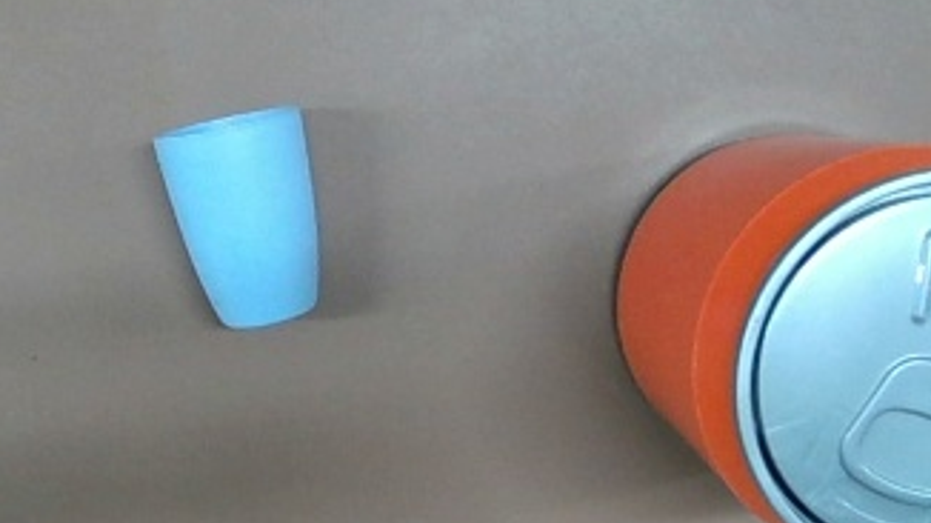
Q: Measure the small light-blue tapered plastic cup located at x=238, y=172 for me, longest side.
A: 11.1 centimeters
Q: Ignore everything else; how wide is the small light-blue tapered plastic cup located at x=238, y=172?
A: 6.9 centimeters
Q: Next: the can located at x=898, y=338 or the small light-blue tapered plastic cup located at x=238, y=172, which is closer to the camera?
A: the can
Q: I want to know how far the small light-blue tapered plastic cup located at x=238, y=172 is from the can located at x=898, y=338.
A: 31.9 centimeters
